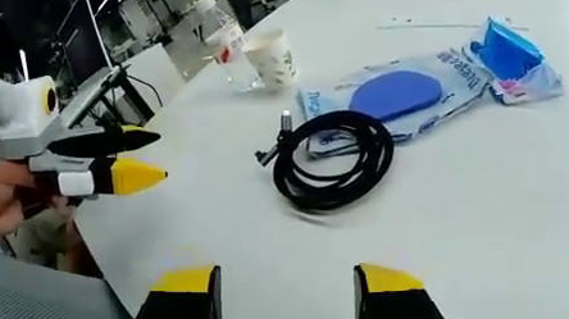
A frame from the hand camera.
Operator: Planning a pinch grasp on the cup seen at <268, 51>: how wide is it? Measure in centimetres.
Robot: ~5.5 centimetres.
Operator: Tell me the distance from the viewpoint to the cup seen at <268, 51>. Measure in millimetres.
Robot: ~355 millimetres.
